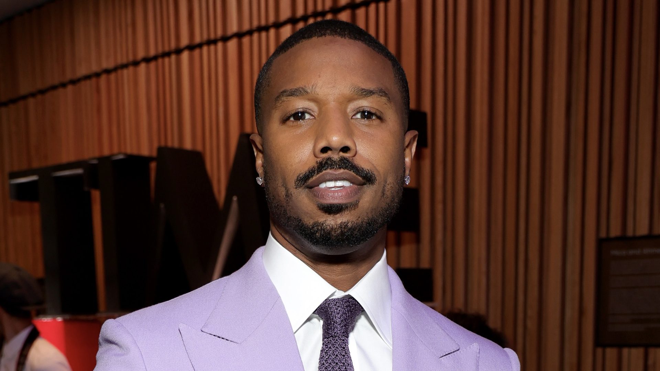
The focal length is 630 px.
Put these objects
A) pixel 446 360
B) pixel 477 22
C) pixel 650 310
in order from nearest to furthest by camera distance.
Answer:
pixel 446 360
pixel 650 310
pixel 477 22

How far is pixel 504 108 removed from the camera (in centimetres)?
285

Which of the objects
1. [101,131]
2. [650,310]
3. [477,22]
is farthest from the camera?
[101,131]

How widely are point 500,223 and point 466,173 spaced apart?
0.29 meters

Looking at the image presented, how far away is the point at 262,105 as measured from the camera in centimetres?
137

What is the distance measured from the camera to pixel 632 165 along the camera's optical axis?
253 cm

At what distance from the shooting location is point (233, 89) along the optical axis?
3852 millimetres

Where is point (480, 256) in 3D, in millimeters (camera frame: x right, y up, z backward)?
(682, -321, -2863)

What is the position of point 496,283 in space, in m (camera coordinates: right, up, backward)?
(0.75, -0.44, -2.83)

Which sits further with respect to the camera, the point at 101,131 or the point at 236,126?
the point at 101,131

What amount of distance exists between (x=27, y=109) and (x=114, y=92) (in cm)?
125

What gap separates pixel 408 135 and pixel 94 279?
3.18 m

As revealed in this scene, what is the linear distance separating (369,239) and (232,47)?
2.91 m

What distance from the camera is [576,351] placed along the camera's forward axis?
262cm

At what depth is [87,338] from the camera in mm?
3863

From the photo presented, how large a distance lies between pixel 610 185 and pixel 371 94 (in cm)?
170

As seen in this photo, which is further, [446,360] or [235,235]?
[235,235]

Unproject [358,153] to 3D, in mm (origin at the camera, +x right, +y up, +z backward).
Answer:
(56, 63, -1239)

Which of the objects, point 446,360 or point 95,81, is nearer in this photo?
point 446,360

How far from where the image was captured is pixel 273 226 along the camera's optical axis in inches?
53.8

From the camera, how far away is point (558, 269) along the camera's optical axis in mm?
2670

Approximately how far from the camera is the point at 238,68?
388cm

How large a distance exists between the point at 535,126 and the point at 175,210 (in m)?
1.83
